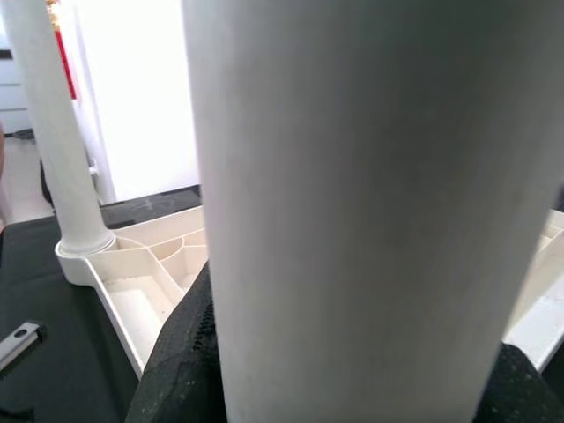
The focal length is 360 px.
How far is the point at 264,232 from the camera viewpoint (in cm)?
4.9

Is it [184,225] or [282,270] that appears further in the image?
[184,225]

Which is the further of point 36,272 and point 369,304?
point 36,272

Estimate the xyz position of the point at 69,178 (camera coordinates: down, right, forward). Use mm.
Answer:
(-26, -208, 354)

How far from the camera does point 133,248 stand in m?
0.400

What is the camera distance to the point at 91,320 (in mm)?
341

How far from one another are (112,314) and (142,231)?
12.5cm

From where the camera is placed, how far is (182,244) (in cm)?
41.3

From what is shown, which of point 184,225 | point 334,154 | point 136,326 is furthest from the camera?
point 184,225

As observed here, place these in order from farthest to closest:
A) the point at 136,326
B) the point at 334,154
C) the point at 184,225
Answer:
1. the point at 184,225
2. the point at 136,326
3. the point at 334,154

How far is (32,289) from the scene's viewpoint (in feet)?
1.238

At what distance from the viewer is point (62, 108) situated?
337 millimetres

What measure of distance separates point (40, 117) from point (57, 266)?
6.82 inches

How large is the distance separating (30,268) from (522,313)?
522mm

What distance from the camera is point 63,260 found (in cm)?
37.2

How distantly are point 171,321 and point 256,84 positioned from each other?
0.164 feet

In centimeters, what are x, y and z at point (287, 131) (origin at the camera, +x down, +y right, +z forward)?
(-0.9, 0.1, 4.2)

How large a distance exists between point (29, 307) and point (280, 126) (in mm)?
412

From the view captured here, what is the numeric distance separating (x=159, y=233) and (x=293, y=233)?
0.413 m

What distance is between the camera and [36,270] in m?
0.405

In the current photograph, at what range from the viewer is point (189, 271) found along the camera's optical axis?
1.278 feet

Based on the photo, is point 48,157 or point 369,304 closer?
point 369,304

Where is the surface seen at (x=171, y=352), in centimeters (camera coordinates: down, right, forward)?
(2.6, -1.9, 6.3)
